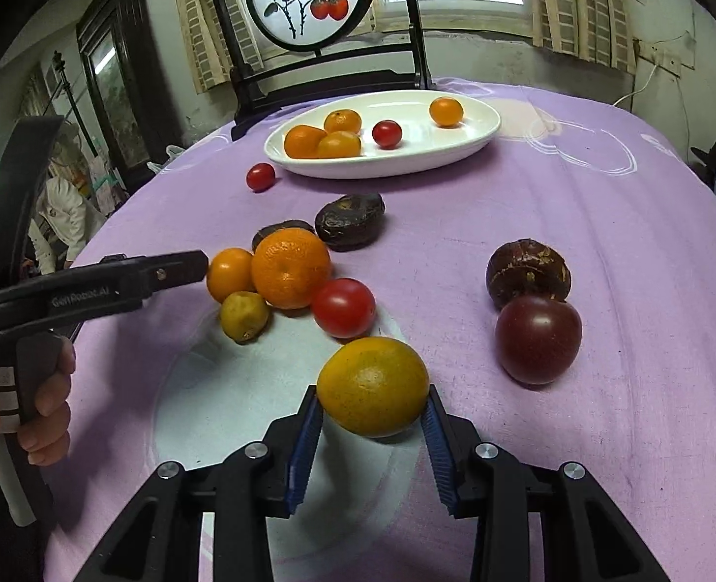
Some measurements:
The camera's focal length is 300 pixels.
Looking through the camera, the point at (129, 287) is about 94 mm away.
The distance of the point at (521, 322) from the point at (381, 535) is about 99 mm.
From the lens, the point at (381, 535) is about 87 mm away.
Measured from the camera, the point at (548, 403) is 106 mm away.
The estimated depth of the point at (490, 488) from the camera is 56 mm.
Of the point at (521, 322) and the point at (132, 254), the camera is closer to the point at (521, 322).
